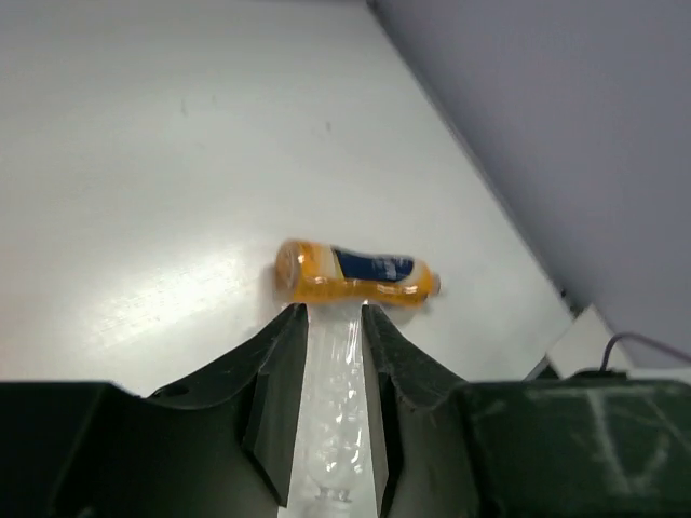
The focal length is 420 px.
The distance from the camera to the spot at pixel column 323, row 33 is 68.8cm.
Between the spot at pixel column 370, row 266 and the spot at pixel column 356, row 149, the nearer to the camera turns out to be the spot at pixel column 370, row 266.
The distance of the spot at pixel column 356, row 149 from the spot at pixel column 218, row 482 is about 58.6cm.
